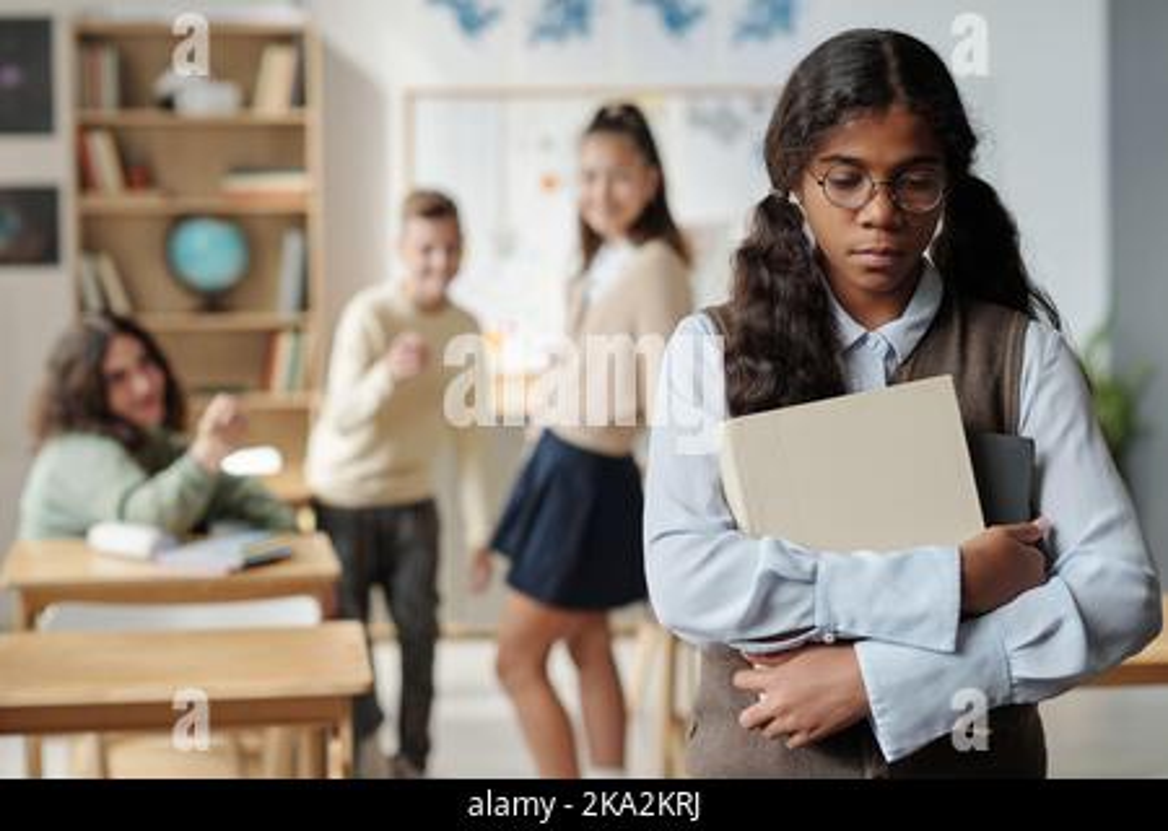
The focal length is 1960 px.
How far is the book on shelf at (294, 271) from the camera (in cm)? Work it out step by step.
Edge pixels: (294, 228), (290, 314)
True size ~ 25.3 cm
Apparent size = sqrt((294 - 290)**2 + (314 - 228)**2) = 86 px
Depth = focal length * true size / apparent size = 1960 * 25.3 / 86 = 576.6 cm
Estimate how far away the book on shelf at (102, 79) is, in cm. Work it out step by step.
Edge pixels: (98, 42), (100, 109)
True size ~ 19.2 cm
Apparent size = sqrt((100 - 98)**2 + (109 - 42)**2) = 67 px
Depth = focal length * true size / apparent size = 1960 * 19.2 / 67 = 561.7 cm
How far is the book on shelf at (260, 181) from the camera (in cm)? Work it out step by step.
Edge pixels: (221, 181), (311, 181)
True size ~ 26.3 cm
Apparent size = 311 - 221 = 90 px
Depth = focal length * true size / apparent size = 1960 * 26.3 / 90 = 572.8 cm
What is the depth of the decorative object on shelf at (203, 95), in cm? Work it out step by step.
Edge pixels: (152, 86), (242, 104)
True size ~ 26.4 cm
Apparent size = sqrt((242 - 152)**2 + (104 - 86)**2) = 92 px
Depth = focal length * true size / apparent size = 1960 * 26.4 / 92 = 562.4 cm
